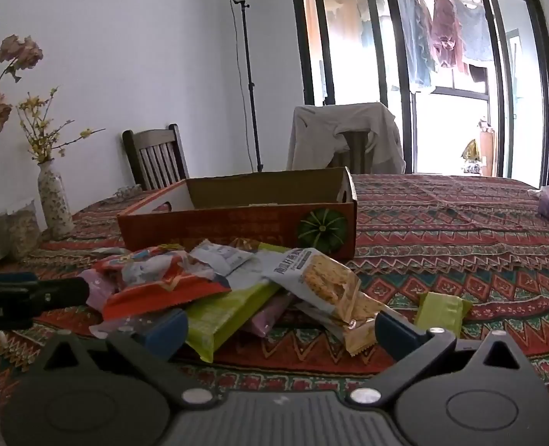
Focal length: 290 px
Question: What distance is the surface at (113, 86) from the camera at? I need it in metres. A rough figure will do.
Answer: About 0.90 metres

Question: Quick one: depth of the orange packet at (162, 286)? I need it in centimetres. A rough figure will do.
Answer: About 19 centimetres

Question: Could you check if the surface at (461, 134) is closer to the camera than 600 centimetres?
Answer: Yes

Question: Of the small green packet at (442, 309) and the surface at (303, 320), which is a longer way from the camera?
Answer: The surface at (303, 320)

